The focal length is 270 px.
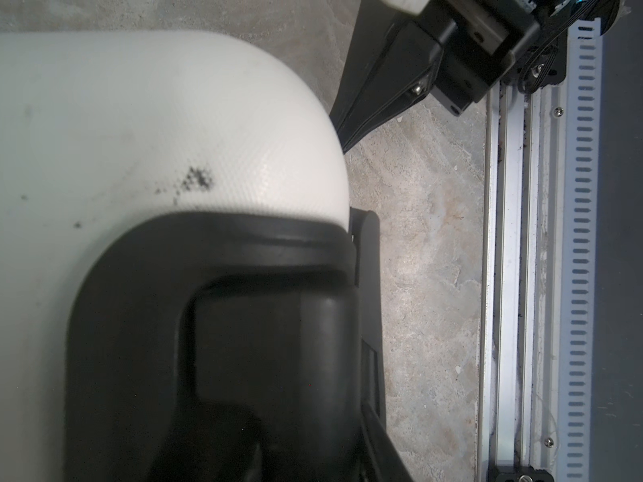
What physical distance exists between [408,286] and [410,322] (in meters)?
0.039

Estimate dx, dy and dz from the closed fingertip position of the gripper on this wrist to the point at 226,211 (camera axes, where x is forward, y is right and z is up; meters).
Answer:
(-0.040, -0.017, 0.059)

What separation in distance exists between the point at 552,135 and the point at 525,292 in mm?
175

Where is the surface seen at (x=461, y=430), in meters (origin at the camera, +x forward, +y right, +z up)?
(0.305, 0.159, -0.203)

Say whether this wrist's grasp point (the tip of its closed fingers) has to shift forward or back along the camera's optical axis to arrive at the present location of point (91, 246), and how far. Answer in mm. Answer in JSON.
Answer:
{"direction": "back", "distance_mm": 41}

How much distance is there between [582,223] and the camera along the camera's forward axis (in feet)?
1.056

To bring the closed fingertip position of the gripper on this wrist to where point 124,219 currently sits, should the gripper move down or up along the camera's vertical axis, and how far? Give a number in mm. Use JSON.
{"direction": "up", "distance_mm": 57}

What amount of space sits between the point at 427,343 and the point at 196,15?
16.90 inches

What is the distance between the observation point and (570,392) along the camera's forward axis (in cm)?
31.1

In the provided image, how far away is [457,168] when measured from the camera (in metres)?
0.318

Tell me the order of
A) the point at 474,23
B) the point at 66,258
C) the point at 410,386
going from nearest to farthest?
the point at 66,258 < the point at 474,23 < the point at 410,386

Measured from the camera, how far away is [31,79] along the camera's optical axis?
2.24 inches

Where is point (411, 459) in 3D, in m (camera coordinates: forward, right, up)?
(0.299, 0.101, -0.231)

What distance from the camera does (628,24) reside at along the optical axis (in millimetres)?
335

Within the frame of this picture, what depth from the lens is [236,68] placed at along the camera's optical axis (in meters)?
0.063

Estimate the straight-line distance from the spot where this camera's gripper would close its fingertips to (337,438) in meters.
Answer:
0.046

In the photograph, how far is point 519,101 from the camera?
32.4 centimetres

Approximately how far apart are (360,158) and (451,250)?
144mm

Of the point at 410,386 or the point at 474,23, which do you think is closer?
the point at 474,23

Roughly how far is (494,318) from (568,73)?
0.283 m

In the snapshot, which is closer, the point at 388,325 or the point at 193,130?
the point at 193,130

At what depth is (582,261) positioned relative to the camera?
0.320 m

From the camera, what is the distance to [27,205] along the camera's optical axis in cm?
5.2

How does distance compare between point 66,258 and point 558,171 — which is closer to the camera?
point 66,258

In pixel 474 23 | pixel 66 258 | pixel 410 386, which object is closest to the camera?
pixel 66 258

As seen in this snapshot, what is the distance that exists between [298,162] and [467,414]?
36.1cm

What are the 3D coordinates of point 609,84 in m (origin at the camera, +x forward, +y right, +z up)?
(0.331, 0.339, 0.173)
